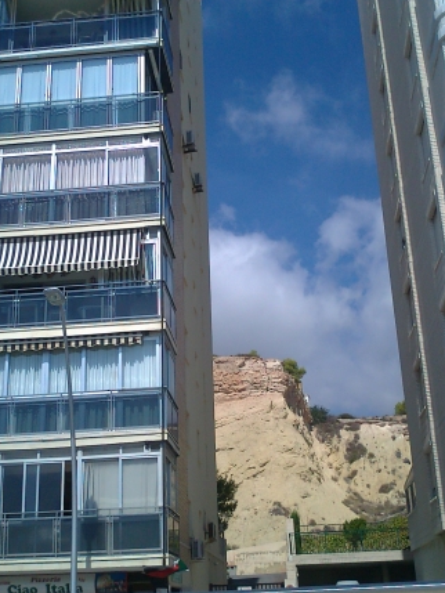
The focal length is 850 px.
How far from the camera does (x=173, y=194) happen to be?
2933cm

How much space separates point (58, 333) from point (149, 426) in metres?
3.57

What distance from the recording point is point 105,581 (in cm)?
2145

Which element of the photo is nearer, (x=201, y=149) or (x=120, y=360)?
(x=120, y=360)

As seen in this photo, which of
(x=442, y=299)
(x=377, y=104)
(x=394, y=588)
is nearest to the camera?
(x=394, y=588)

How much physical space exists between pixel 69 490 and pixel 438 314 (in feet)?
40.1

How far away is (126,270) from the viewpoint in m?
23.5

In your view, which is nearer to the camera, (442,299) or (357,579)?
(442,299)

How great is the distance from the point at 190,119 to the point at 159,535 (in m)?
20.5

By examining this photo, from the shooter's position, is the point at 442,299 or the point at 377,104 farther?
the point at 377,104

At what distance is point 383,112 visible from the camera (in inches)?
1408

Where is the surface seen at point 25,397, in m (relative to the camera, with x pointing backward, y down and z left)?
(-22.34, 2.67, 5.21)

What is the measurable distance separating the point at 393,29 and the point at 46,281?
1671 cm

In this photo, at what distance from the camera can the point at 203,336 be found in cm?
3723

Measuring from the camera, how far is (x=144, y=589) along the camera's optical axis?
22.6 m

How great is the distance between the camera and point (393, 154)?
33743 millimetres

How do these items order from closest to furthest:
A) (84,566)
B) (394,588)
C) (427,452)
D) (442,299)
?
(394,588), (84,566), (442,299), (427,452)

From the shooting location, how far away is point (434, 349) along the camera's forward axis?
27.2 m

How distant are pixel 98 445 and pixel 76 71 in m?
11.4

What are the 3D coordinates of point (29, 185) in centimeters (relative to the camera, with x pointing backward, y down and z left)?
(-2440, -320, 558)

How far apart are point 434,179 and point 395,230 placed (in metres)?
9.56

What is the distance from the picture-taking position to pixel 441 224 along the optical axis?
24433 mm

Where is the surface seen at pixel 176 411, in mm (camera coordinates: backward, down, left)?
(-24090, 3264, 1320)
